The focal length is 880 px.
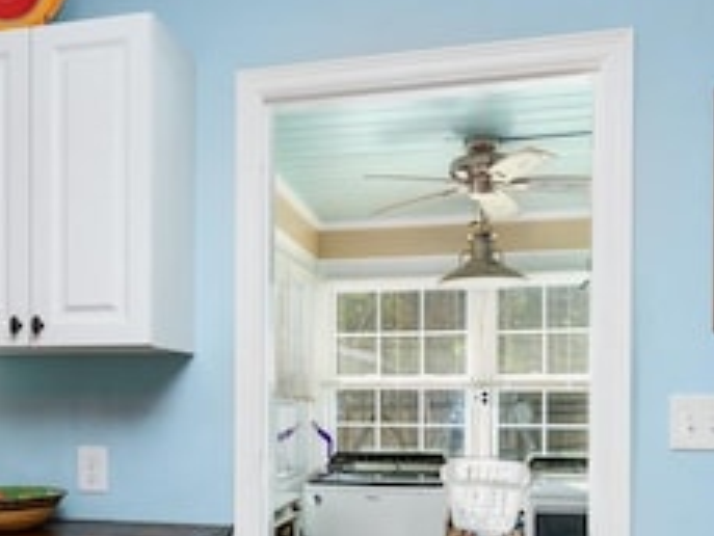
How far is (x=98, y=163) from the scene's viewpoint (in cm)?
206

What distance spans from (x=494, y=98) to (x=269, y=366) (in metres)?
1.66

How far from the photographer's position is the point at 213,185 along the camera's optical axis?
7.67 ft

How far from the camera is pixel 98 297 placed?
202 cm

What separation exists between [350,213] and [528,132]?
137 cm

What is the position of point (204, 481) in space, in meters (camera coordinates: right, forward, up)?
(-0.41, 2.23, -0.57)

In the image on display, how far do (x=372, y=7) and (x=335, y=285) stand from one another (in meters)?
2.93

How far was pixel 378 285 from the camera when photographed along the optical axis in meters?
5.13

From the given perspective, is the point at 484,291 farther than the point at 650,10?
Yes

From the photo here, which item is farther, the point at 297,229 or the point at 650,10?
the point at 297,229

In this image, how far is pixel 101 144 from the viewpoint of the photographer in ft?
6.79

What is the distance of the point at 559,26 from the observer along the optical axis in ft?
7.47

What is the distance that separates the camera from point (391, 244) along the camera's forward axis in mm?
5197

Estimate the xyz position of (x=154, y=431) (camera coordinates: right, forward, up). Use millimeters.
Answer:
(-552, 2276, -443)

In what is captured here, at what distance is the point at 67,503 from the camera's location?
7.48ft

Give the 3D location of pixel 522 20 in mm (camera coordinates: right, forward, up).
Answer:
(373, 2296, 568)

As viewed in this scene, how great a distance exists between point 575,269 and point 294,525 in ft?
6.81

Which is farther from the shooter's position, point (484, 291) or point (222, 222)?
point (484, 291)

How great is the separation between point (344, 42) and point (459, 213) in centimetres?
281

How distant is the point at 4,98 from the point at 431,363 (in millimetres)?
3273

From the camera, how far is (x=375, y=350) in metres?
5.05
